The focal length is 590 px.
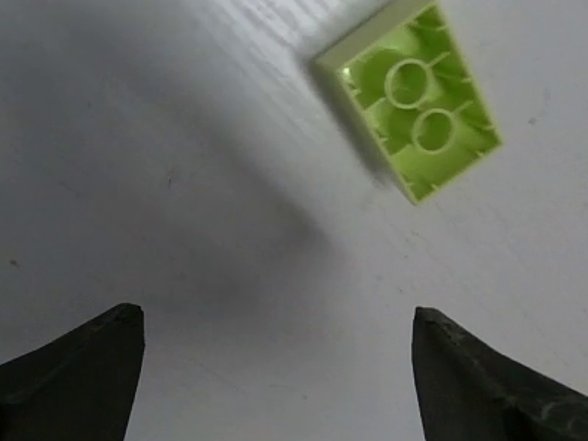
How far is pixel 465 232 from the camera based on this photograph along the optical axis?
20.5 centimetres

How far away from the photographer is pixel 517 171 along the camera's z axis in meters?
0.200

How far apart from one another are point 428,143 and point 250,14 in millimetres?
62

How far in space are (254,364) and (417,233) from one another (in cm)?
7.3

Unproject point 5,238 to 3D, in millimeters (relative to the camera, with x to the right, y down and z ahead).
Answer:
(-84, 5, 169)

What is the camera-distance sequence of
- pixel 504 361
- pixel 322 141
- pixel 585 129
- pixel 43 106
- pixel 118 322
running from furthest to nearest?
pixel 585 129 → pixel 322 141 → pixel 43 106 → pixel 118 322 → pixel 504 361

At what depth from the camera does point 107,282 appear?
0.181 m

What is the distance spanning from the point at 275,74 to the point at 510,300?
0.410ft

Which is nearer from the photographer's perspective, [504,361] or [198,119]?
[504,361]

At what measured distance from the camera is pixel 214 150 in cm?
17.4

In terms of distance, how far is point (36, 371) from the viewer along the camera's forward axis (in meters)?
0.097

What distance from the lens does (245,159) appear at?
0.177 metres

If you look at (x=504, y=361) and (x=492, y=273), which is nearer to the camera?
(x=504, y=361)

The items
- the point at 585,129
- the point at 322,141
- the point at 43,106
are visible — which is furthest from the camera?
the point at 585,129

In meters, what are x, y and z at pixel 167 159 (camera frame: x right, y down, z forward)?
(-0.037, -0.018, 0.171)

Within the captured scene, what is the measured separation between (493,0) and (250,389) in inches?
5.94

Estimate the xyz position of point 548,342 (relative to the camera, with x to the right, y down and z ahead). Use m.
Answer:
(0.104, 0.050, 0.234)

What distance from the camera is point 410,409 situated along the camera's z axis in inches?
9.07

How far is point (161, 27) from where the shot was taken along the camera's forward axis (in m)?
0.158

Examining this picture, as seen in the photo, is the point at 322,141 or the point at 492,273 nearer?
the point at 322,141

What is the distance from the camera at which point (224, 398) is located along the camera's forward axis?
20.7 centimetres

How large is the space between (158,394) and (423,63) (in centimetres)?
13.8

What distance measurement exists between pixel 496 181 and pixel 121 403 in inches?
5.52
